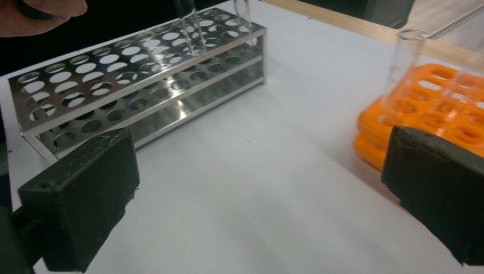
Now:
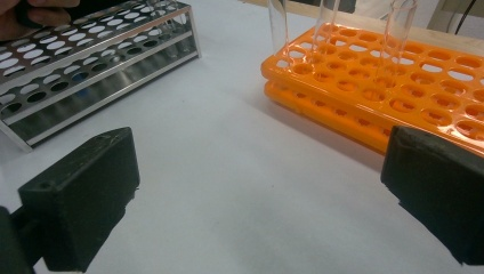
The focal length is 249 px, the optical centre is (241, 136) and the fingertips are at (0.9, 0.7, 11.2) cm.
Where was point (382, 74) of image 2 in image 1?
out of view
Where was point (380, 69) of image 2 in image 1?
out of view
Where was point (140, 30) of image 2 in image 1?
[208, 56]
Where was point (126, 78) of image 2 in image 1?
[183, 106]
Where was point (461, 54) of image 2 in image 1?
out of view
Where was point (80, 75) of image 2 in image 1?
[137, 103]
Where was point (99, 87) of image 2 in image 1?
[156, 116]
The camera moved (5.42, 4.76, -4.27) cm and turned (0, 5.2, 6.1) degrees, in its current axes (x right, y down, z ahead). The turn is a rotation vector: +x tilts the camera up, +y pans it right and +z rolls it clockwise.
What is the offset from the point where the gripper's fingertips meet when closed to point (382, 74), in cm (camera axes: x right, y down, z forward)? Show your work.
Same point in image 1: out of view, so can't triangulate
Estimated depth ≈ 20.5 cm
Right of the camera = (x − centre x) × depth / focal length = (382 − 241) × 20.5 / 249 = 11.6 cm
Down from the camera = (y − centre y) × depth / focal length = (74 − 136) × 20.5 / 249 = -5.1 cm
From the fingertips = (right, down, depth) − fingertips = (11.6, -5.1, 20.5) − (0.9, 0.7, 11.2) = (10.7, -5.8, 9.3) cm
Between the fingers? no
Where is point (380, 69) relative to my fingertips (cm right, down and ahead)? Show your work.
Same point in image 1: out of view, so can't triangulate
Estimated depth ≈ 20.3 cm
Right of the camera ≈ 11.4 cm
Down from the camera ≈ -5.6 cm
From the fingertips = (right, down, depth) − fingertips = (11.4, -5.6, 20.3) − (0.9, 0.7, 11.2) = (10.5, -6.3, 9.1) cm
Between the fingers? no
